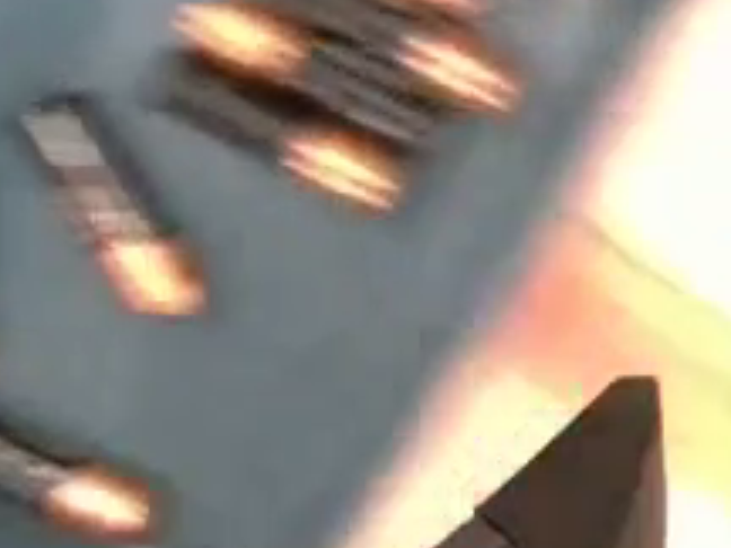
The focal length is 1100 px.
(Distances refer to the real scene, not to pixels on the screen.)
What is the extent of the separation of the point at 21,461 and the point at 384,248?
84 millimetres

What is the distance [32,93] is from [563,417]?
4.96 inches

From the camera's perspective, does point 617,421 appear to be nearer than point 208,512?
Yes

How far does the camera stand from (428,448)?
0.788 ft

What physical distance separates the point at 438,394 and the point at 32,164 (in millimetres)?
93

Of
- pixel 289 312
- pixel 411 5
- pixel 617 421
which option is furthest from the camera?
pixel 289 312

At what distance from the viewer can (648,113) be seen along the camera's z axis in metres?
0.222

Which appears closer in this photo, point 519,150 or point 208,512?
point 519,150

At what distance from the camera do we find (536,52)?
21.9cm

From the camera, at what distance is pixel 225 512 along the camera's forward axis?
0.808 ft

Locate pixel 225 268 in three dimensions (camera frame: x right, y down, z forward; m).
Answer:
(-0.027, -0.001, 0.240)

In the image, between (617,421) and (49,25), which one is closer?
(617,421)

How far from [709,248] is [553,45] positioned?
53 mm

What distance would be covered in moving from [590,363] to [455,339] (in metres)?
0.029

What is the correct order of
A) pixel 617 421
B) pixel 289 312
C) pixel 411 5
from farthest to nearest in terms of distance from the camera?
pixel 289 312 > pixel 411 5 > pixel 617 421

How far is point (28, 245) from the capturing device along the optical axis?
0.246 m

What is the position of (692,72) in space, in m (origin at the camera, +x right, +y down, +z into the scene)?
(0.067, -0.042, 0.219)

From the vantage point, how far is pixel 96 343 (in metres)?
0.247

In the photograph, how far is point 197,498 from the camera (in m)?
0.247

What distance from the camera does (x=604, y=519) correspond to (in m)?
0.073

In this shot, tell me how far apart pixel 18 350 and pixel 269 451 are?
0.179ft

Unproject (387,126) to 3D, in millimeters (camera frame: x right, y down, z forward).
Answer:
(5, -29, 221)

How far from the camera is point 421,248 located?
9.08 inches
